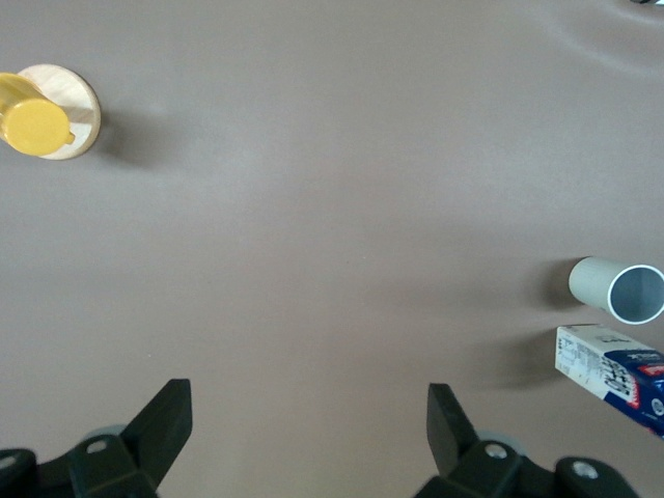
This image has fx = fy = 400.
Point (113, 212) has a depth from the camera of 60 centimeters.
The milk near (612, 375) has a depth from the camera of 52 centimeters.
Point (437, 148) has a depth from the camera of 60 centimeters.
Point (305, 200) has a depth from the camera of 60 centimeters.
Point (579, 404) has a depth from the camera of 66 centimeters.
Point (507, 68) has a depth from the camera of 58 centimeters.
